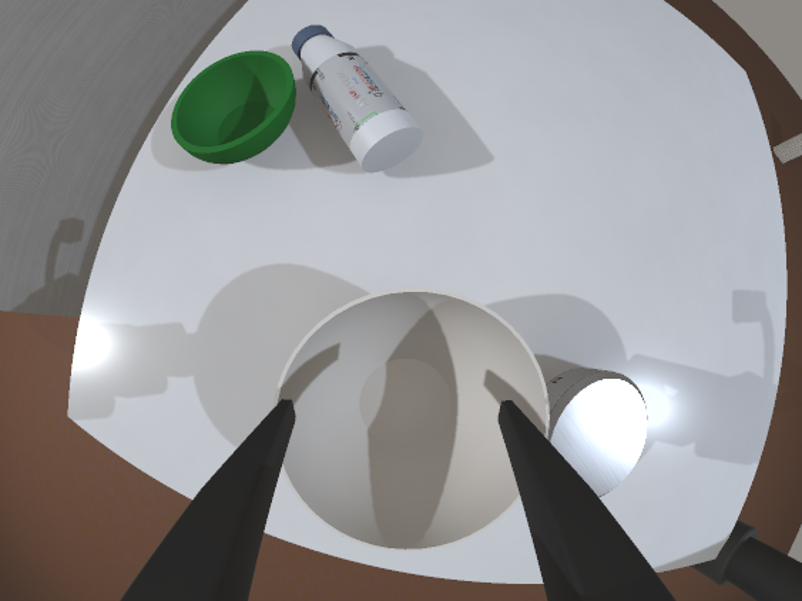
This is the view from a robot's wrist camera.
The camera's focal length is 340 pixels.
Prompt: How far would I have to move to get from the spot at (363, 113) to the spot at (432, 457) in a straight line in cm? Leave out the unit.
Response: 20.1

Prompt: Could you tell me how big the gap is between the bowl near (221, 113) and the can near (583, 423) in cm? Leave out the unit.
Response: 22.4

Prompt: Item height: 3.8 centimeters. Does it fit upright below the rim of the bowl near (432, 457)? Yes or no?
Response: Yes

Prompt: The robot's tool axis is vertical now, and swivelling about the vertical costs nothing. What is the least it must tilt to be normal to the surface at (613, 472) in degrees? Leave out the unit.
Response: 0

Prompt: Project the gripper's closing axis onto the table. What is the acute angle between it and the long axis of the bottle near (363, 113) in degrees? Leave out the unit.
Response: 59

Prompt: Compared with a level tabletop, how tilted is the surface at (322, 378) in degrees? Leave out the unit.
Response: 59

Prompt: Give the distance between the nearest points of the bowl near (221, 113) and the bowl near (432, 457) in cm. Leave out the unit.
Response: 11.4

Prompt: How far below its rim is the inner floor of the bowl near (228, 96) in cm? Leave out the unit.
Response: 3.6

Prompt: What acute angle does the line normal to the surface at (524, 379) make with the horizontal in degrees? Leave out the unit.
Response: 11

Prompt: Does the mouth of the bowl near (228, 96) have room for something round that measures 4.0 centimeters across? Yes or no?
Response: Yes

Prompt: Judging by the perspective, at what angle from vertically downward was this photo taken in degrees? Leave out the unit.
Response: 7

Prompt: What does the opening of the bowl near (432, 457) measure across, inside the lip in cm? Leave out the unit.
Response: 11.7

